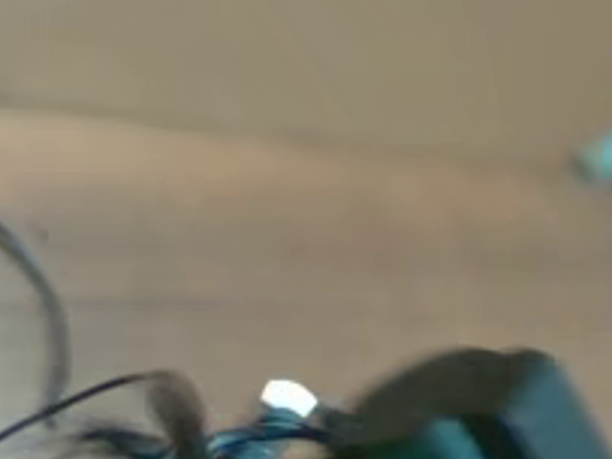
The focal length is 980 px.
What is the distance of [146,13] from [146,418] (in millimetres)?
274

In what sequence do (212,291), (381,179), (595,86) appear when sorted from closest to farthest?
(212,291)
(381,179)
(595,86)

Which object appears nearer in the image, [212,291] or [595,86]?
[212,291]

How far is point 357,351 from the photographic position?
760 mm

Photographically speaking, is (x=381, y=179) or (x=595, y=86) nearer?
(x=381, y=179)

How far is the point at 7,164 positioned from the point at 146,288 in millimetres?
127

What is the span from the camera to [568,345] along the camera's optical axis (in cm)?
93.0

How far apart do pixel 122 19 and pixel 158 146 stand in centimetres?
12.1

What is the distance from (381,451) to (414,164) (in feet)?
2.227

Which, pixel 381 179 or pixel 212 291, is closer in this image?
pixel 212 291

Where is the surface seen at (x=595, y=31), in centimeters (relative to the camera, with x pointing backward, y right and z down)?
(-90.4, 25.4, -17.4)

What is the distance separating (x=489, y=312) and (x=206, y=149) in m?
0.296

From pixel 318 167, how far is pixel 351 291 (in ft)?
0.407

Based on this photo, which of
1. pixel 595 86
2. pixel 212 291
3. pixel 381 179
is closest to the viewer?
pixel 212 291

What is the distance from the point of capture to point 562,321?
0.946 meters

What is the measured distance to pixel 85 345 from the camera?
0.616 metres

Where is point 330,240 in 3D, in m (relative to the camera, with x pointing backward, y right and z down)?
(-0.818, 0.018, 0.009)

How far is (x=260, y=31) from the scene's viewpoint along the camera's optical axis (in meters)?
0.734

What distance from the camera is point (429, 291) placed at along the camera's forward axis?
2.806ft

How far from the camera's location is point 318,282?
77.9 cm

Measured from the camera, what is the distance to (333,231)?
2.709ft

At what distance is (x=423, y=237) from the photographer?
89.2 centimetres

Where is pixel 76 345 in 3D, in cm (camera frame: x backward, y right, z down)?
(-61.3, -14.7, 7.4)
